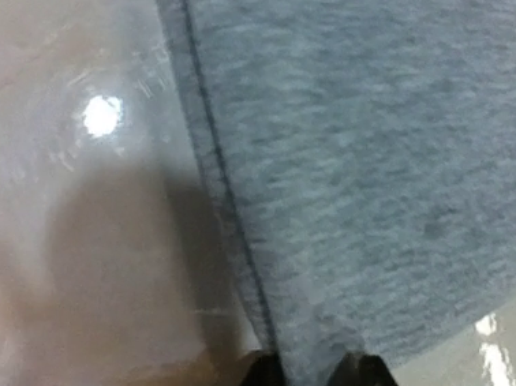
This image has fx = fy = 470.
How far does the arm still need to advance before the fingertips are even with the grey cloth near column 437, row 75, in inches?

1.6 in.

Is the pointing axis of your fingers within 1 in of the grey cloth near column 437, row 75?

No.

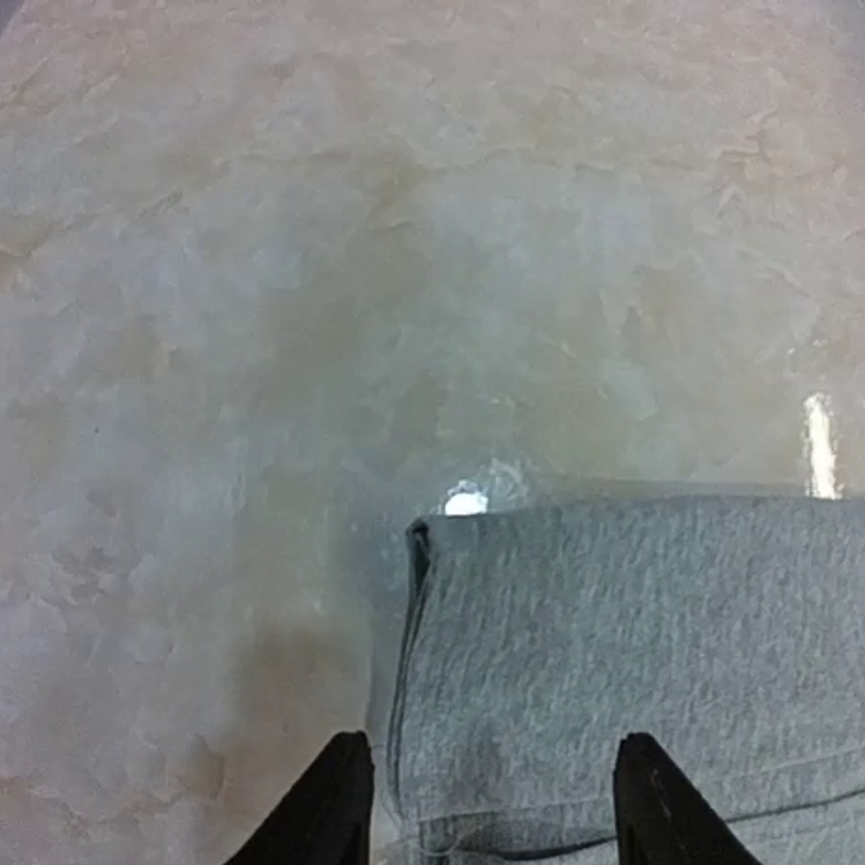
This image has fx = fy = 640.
How far does the arm still need to advance before the fingertips are even with the grey cloth near column 862, row 672, in inches?

3.3 in.

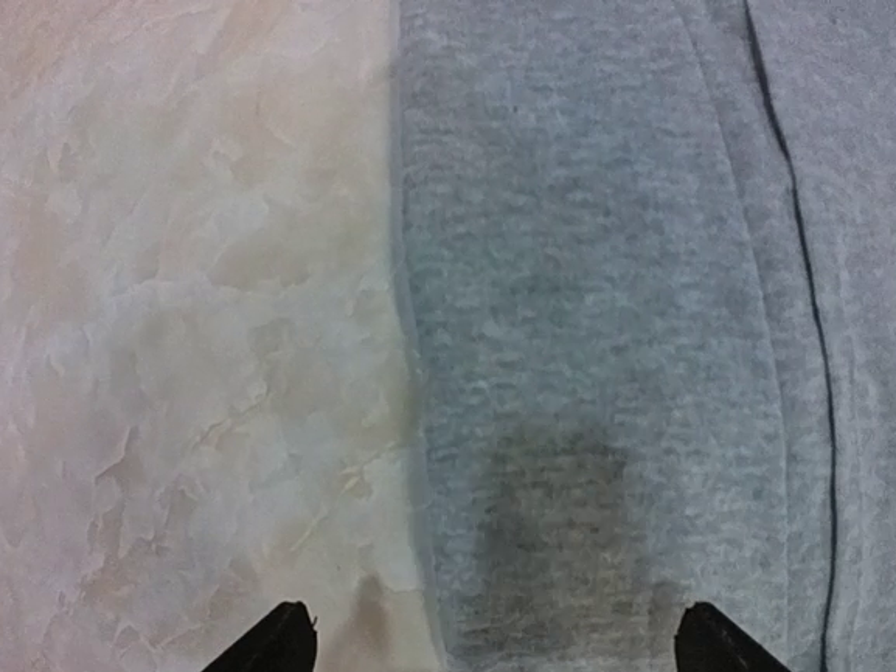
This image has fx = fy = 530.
How far does the arm still need to advance before the fingertips are even with the grey cloth near column 699, row 221, in inches?

3.2 in.

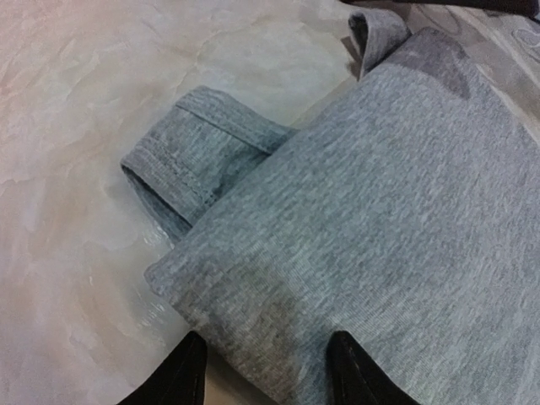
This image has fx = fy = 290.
How far does the arm still need to advance before the fingertips are even with the grey cloth near column 386, row 227, in inches?

1.2 in.

